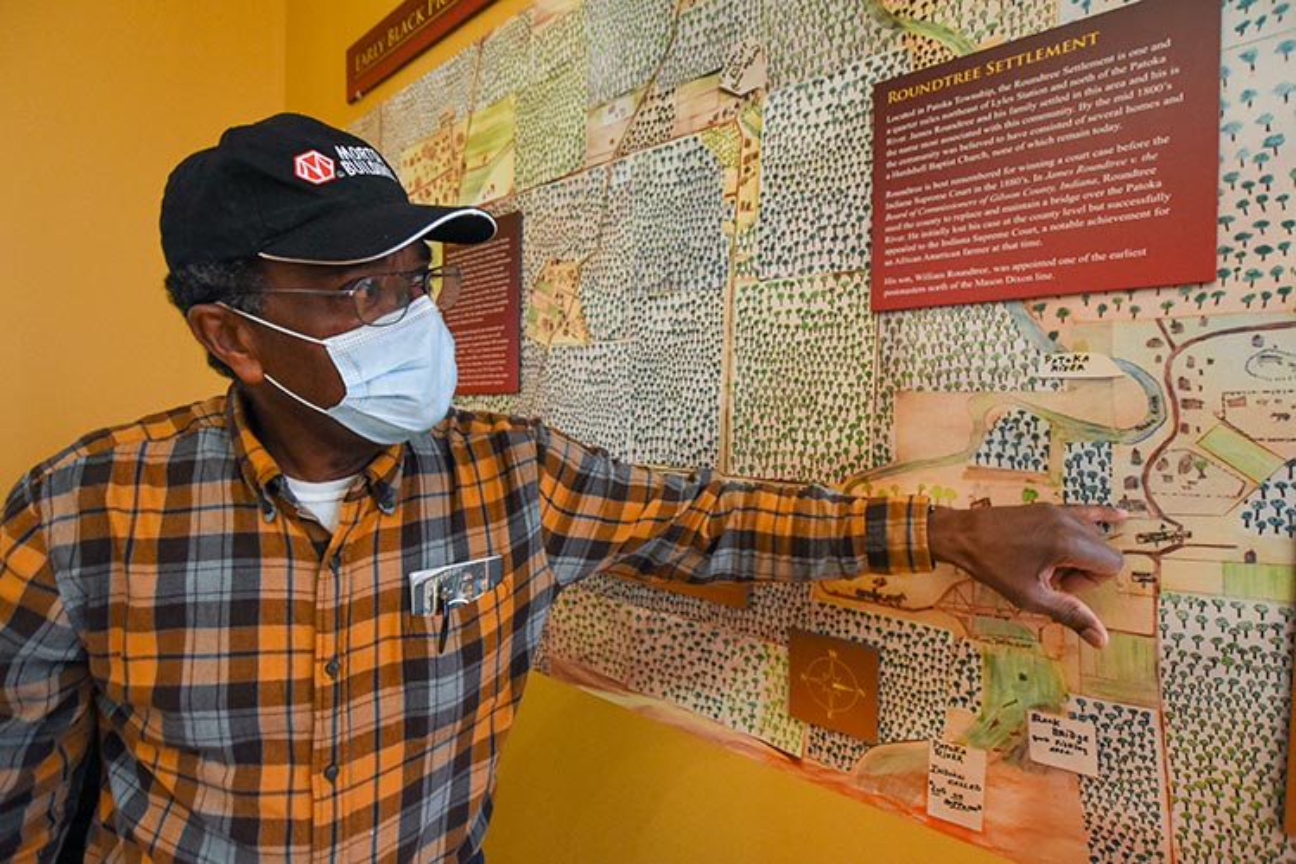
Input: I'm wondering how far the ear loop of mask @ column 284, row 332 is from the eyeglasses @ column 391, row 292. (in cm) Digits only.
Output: 8.6
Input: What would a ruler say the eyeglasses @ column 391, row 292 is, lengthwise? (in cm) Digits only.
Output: 16.9
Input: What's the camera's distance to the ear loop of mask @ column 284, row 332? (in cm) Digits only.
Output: 68.4
